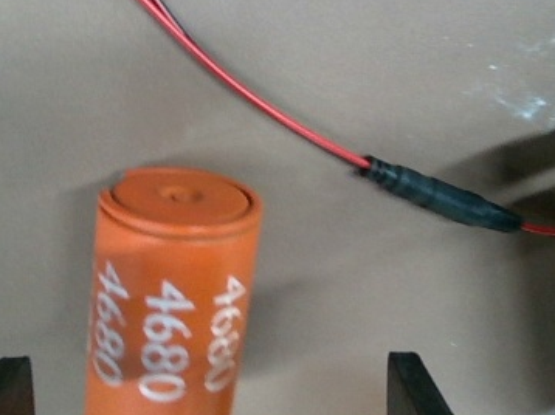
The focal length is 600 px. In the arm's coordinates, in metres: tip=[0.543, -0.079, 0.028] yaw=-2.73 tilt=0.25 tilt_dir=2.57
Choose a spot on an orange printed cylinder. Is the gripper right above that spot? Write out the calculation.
Orange printed cylinder: at (166, 329)
Where the gripper would land: (213, 368)
Gap right in the picture ~ -0.012 m
Gap up in the picture ~ 0.016 m
Picture right, in the arm's axes = (cos(yaw), sin(yaw)) = (cos(-2.73), sin(-2.73)) = (-0.916, -0.400)
Picture up, in the arm's axes = (-sin(yaw), cos(yaw)) = (0.400, -0.916)
Move = gap right * picture right + gap up * picture up = -0.012 * (-0.916, -0.400) + 0.016 * (0.400, -0.916) = (0.017, -0.010) m
Goal = tip + move = (0.543, -0.079) + (0.017, -0.010) = (0.560, -0.089) m
Distance to move = sqrt(0.017**2 + (-0.010)**2) = 0.01972 m
Lined up (within 0.02 m)? 0.01972 < 0.02, so yes
